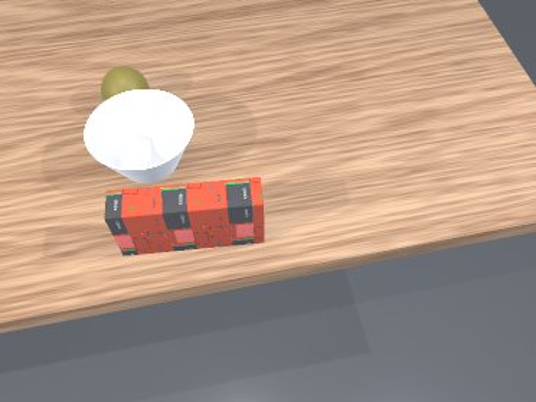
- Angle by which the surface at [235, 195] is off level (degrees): 0°
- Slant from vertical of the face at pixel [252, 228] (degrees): 0°
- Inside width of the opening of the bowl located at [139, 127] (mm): 133 millimeters
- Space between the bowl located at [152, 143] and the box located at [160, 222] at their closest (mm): 40 millimeters
